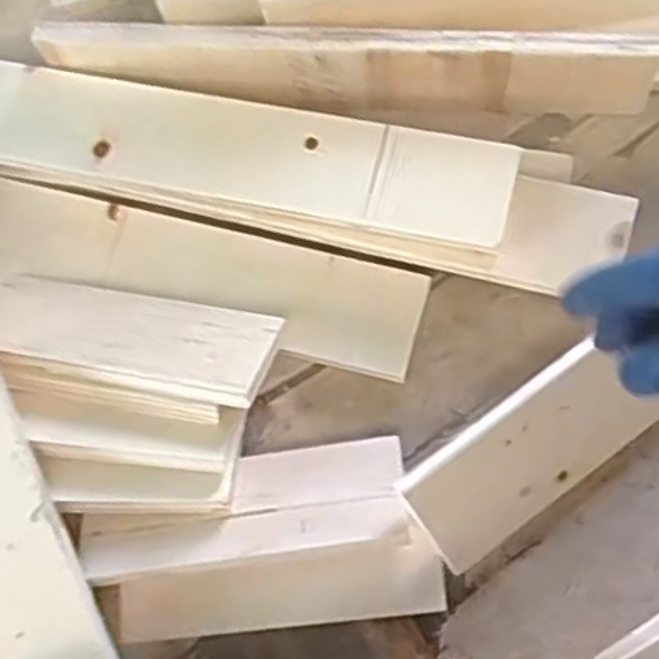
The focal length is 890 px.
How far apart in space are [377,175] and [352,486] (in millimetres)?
199

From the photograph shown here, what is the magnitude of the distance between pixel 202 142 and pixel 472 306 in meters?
0.210

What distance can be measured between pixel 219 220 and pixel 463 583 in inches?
11.29

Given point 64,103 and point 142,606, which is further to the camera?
point 64,103

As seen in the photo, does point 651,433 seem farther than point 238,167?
No

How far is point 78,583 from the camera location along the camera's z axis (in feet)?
1.684

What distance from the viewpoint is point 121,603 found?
1.768 ft

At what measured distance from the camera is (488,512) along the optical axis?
50.9 centimetres

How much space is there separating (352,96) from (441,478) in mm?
287

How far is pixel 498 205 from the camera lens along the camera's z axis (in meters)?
0.560

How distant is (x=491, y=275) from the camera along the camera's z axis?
565 millimetres

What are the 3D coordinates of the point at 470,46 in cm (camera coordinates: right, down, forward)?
(9.0, -17.8, 56.5)

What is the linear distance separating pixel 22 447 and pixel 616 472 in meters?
0.356

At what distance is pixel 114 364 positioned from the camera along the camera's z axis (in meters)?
0.541

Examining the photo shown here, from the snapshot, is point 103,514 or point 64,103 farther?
point 64,103

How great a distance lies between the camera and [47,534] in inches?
20.29

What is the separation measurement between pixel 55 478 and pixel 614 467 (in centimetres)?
34.0

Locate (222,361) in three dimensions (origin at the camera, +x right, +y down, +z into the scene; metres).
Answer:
(-0.063, 0.020, 0.537)

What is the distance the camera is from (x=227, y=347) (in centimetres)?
54.9

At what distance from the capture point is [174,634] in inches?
21.12

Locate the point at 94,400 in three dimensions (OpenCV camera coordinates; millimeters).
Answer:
(-141, 44, 550)
